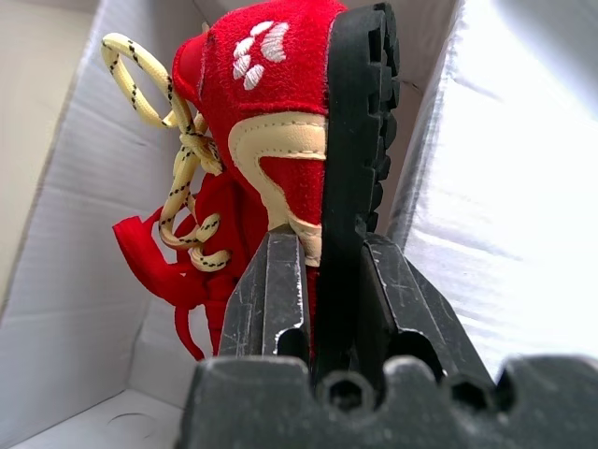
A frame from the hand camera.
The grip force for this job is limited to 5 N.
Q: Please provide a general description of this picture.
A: The picture shows a dark gripper holding a red shoe with a white paw print, yellow laces and a black sole inside a white box.
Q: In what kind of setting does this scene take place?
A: The scene takes place inside what appears to be a white box with plain walls.
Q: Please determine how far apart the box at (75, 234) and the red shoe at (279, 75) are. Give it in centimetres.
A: about 14.9 cm
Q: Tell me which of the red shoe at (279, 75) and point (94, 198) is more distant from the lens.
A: point (94, 198)
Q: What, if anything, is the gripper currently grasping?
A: The gripper is grasping a red shoe with a black sole.
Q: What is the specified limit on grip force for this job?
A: 5 N
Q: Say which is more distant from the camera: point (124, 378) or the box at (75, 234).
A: point (124, 378)
